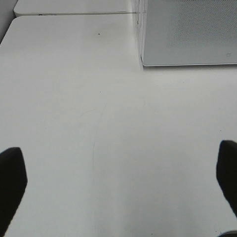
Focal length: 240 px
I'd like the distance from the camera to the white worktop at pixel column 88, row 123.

45.0 cm

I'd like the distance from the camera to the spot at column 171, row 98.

48.2 cm

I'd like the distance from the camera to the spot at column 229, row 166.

11.1 cm

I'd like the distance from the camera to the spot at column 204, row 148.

41.1 cm

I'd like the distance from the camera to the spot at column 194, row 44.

48.1 cm

